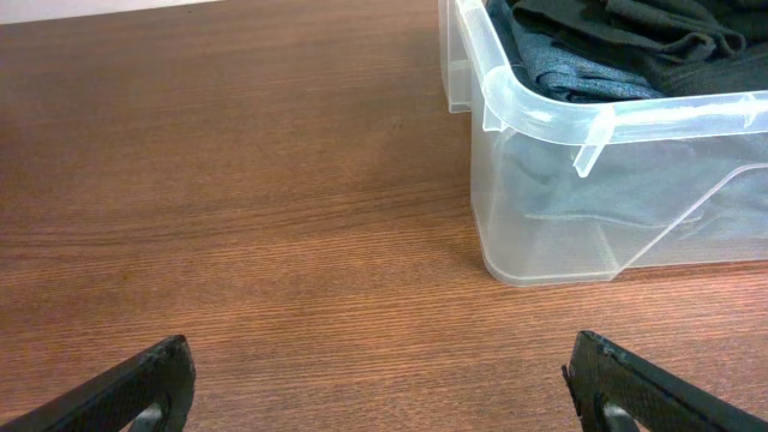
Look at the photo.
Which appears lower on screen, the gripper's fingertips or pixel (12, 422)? pixel (12, 422)
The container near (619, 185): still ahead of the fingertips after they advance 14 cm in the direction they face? no
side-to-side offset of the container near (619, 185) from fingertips 10.1 cm right
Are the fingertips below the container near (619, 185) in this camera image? yes
